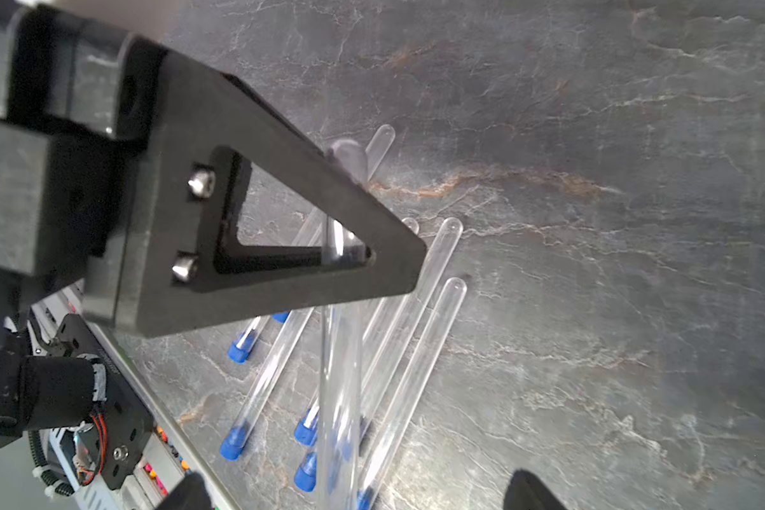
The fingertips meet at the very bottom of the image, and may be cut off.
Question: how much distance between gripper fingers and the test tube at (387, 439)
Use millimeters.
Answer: 186

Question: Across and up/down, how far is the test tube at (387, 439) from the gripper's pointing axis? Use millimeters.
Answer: 19 to the right and 129 down

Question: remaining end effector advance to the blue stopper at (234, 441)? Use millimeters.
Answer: 166

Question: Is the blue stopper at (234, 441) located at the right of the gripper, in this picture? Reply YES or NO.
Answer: NO

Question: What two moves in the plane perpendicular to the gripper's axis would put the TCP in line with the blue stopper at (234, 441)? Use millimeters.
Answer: 92 to the left and 169 down

